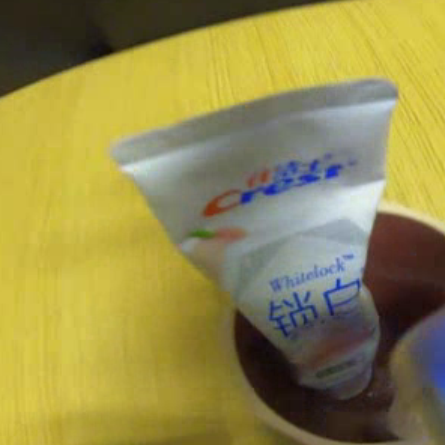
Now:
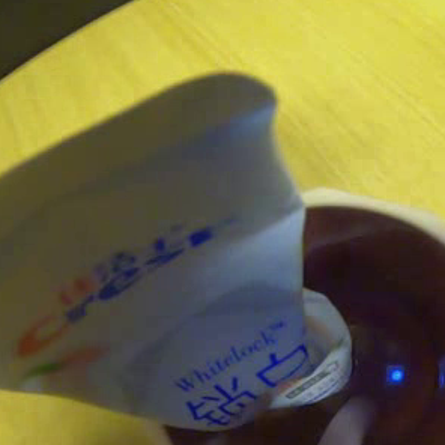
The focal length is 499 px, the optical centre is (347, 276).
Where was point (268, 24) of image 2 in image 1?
out of view
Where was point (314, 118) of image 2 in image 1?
out of view
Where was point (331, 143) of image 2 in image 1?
out of view
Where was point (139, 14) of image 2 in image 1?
out of view
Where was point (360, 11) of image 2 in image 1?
out of view
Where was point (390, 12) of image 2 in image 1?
out of view
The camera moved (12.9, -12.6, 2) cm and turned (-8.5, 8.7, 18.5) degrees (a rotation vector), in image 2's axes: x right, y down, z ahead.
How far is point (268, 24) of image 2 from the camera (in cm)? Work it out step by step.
Same point in image 1: out of view, so can't triangulate
Depth ≈ 29.9 cm
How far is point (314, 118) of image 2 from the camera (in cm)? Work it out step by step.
Same point in image 1: out of view, so can't triangulate
Depth ≈ 27.2 cm
